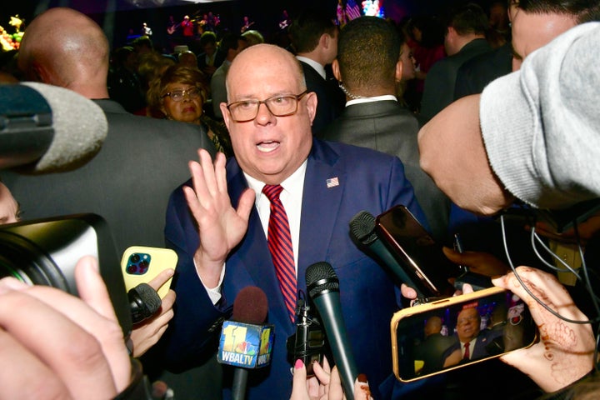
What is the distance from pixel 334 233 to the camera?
207 centimetres

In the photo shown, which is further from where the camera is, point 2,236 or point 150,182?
point 150,182

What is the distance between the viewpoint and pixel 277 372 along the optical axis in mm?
2016

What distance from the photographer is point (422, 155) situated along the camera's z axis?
112 cm

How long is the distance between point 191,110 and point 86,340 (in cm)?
343

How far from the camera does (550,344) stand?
1308mm

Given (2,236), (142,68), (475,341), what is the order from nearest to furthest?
(2,236) < (475,341) < (142,68)

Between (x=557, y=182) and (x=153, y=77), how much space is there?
4.28 metres

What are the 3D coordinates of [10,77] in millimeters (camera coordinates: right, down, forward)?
(-1850, -785, 3168)

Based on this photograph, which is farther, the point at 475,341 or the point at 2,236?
the point at 475,341

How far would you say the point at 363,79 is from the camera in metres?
2.91

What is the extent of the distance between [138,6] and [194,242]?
839 inches

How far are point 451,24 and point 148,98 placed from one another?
2.83 meters

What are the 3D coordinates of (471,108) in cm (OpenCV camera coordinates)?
(33, -18, 95)

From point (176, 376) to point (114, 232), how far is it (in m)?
0.72

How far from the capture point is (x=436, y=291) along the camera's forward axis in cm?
148

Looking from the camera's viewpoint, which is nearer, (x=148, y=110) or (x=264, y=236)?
(x=264, y=236)

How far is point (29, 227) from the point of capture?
32.3 inches

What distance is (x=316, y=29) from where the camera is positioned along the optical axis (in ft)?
15.1

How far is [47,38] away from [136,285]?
1345 mm

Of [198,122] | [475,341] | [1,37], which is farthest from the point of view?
[1,37]

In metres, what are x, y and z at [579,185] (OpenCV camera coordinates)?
(0.43, -0.02, 0.76)

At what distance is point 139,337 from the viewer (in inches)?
65.1
